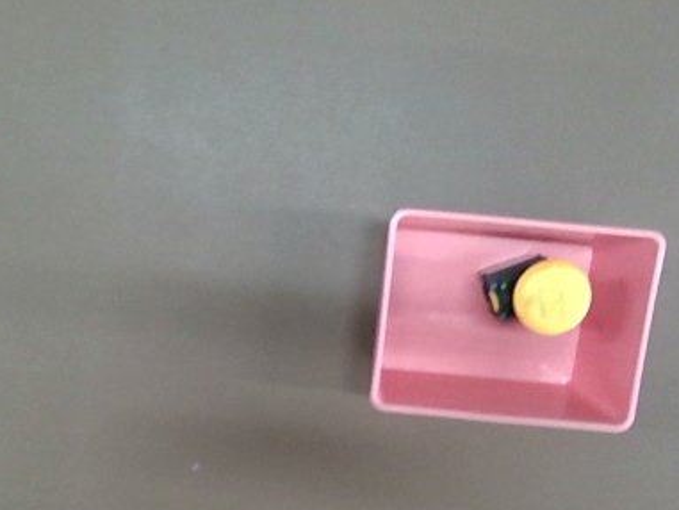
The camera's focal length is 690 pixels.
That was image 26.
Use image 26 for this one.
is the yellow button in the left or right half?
Right
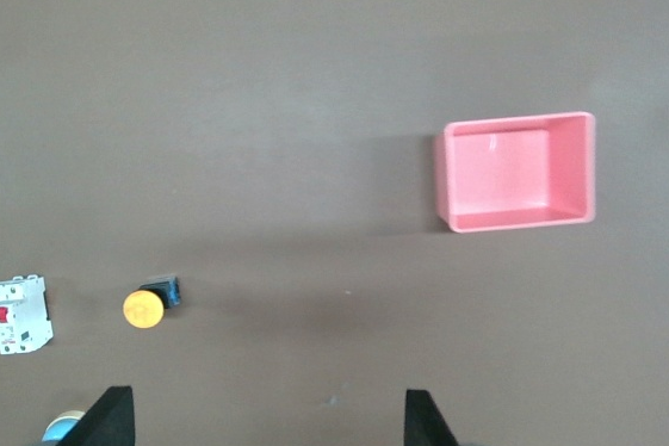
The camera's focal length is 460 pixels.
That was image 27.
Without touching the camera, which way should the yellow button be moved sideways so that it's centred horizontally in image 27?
Right
